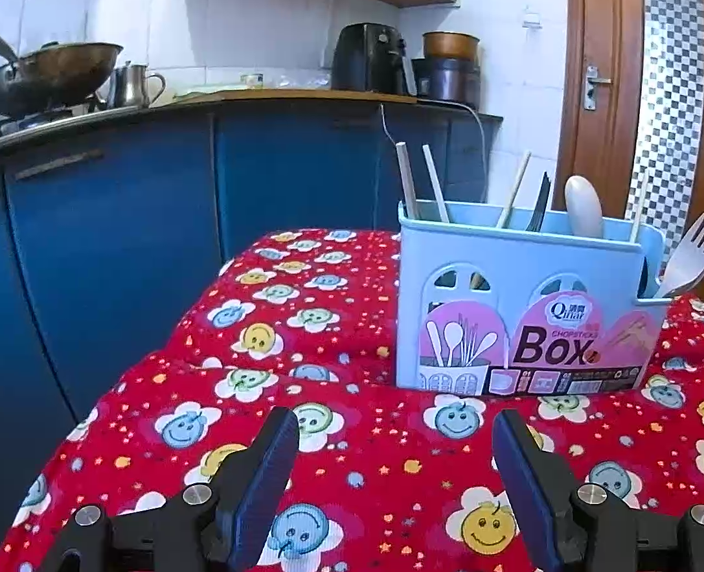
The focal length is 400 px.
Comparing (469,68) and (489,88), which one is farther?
(489,88)

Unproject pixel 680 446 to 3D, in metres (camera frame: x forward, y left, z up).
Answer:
(0.167, -0.197, -0.096)

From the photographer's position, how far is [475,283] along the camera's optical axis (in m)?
0.21

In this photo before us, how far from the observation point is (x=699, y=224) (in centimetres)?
18.8

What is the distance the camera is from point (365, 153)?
0.97 meters

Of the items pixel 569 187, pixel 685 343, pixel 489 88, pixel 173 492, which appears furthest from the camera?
pixel 489 88

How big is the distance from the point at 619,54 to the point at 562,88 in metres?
0.28

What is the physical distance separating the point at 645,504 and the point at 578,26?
1.64 meters

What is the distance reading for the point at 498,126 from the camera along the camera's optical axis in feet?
4.89

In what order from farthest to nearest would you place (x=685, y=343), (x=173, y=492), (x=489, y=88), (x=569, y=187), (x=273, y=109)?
(x=489, y=88), (x=273, y=109), (x=685, y=343), (x=569, y=187), (x=173, y=492)

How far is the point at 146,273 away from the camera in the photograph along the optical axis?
626 millimetres

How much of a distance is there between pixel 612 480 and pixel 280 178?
0.77 m

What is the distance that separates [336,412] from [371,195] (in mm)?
877

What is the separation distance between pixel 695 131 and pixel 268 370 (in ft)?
5.18

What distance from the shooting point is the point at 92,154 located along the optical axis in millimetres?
490

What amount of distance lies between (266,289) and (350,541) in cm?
26.1

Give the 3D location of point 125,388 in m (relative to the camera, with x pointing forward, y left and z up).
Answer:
(0.235, 0.157, -0.066)

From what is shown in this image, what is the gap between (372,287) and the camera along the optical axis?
0.38 m

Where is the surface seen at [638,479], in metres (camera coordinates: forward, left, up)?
(0.155, -0.151, -0.103)

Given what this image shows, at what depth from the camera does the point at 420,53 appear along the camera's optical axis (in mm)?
1596

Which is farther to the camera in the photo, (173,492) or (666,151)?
(666,151)

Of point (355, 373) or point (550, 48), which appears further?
point (550, 48)

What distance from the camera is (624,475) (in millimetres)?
159
